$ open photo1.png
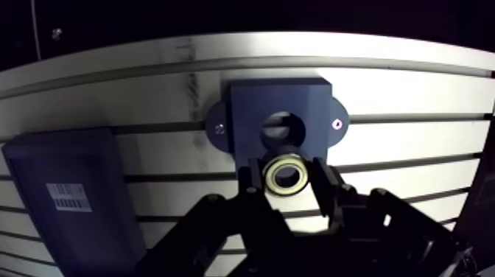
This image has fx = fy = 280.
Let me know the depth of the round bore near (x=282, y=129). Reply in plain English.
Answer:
I'd say 233 mm.
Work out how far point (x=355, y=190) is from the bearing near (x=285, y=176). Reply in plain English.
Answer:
It comes to 55 mm.
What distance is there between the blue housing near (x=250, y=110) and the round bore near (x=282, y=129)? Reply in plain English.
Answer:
It's about 43 mm.
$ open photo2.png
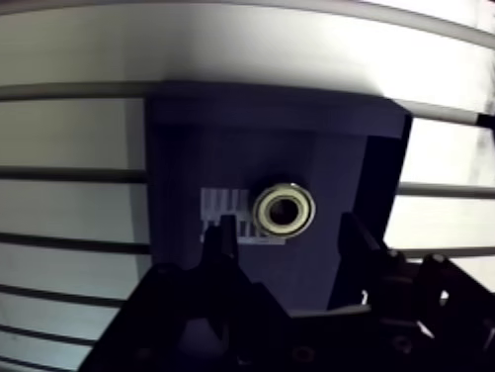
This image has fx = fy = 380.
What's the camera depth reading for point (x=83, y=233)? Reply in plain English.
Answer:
Roughly 221 mm from the viewpoint.
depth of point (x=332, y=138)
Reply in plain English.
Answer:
It's 197 mm away.
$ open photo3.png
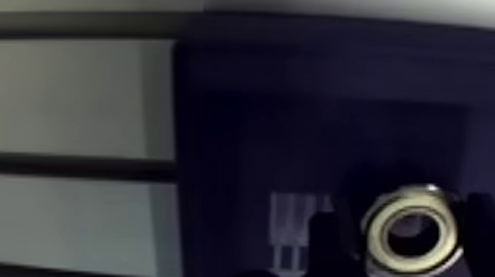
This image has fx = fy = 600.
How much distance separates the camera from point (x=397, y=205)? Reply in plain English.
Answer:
Around 169 mm.
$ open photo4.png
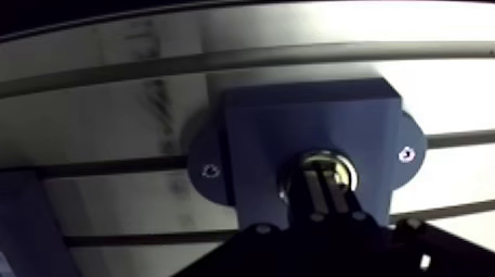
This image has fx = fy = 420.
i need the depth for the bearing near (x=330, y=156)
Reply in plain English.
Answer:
The bearing near (x=330, y=156) sits about 174 mm away.
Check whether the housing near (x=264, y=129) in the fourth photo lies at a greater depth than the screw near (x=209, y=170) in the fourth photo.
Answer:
Nope.
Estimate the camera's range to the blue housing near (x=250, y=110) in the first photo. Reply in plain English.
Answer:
I'd estimate 203 mm.
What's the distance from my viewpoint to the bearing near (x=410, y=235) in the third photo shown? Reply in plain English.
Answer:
I'd say 180 mm.
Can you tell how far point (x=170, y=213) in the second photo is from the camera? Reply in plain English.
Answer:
It's 204 mm away.
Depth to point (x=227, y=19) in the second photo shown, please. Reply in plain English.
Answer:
Roughly 173 mm.
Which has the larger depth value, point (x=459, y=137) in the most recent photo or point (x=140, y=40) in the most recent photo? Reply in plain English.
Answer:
Point (x=459, y=137) in the most recent photo.
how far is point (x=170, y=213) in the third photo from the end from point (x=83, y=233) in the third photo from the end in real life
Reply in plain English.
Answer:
That's roughly 65 mm.
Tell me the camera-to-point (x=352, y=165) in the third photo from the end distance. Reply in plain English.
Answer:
206 mm.
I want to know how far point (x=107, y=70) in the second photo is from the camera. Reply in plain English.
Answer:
Roughly 179 mm from the viewpoint.
